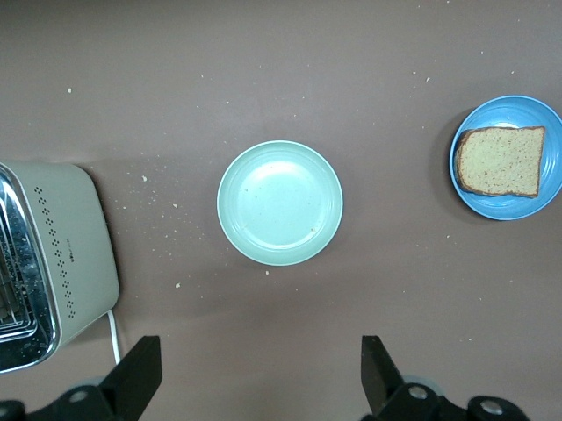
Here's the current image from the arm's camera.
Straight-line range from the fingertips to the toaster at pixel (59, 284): 35.4 centimeters.
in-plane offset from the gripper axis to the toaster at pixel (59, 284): Left: 25.9 centimeters, down: 4.3 centimeters.
